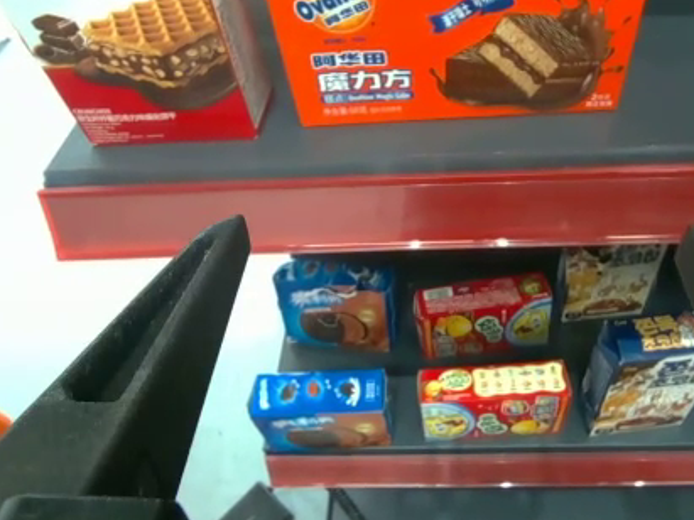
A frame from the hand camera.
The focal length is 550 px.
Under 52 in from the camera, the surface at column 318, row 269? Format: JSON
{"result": true}
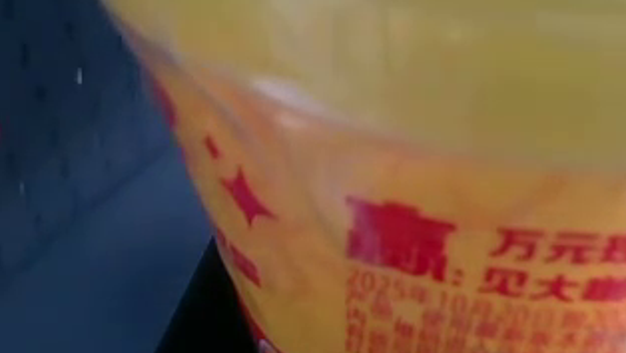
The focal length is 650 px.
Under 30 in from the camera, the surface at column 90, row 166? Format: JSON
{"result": true}
